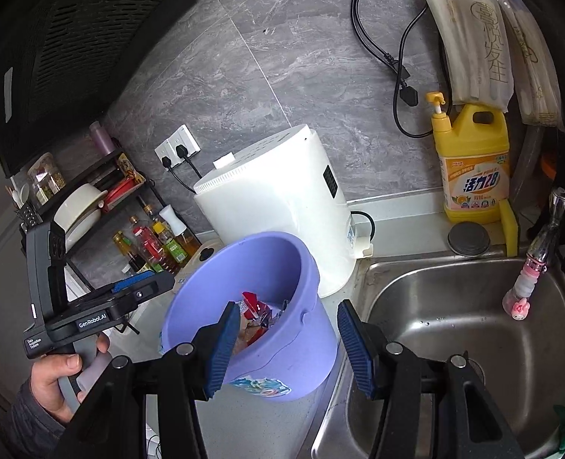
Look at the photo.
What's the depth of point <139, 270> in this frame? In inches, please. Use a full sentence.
The distance between the lens and point <139, 270> is 26.8 in.

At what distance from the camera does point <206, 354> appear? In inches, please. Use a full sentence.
The camera sees point <206, 354> at a depth of 2.9 in.

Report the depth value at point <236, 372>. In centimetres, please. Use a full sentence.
From the lens, point <236, 372> is about 15.4 cm away.

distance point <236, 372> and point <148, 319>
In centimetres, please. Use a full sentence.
Point <148, 319> lies at a distance from point <236, 372> of about 60.2 cm.

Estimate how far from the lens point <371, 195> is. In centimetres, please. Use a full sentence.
Point <371, 195> has a depth from the camera of 47.0 cm.

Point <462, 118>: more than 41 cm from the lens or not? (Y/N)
N

